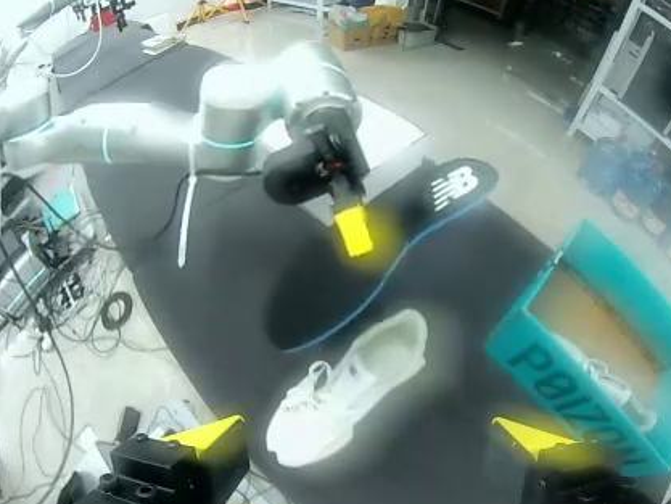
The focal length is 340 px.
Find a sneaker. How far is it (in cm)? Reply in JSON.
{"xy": [353, 384], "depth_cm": 39.4}
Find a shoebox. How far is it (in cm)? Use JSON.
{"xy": [601, 347], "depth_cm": 58.1}
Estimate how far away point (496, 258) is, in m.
0.660
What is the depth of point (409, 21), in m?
2.661
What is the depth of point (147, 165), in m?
0.723
